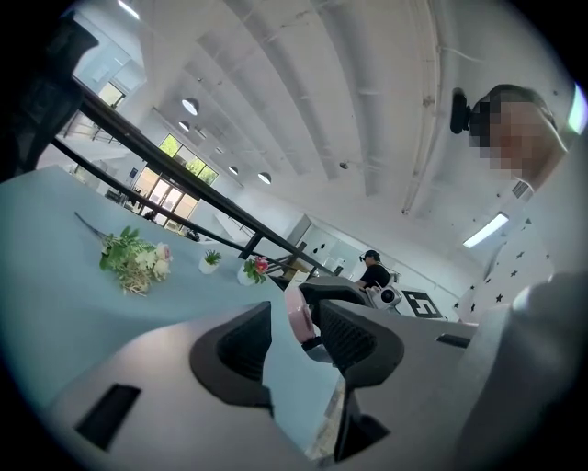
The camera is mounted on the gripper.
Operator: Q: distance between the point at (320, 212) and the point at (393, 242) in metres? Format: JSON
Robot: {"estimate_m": 2.41}
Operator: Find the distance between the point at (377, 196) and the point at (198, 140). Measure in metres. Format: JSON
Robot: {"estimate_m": 6.86}
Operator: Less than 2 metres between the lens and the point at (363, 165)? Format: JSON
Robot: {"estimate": false}
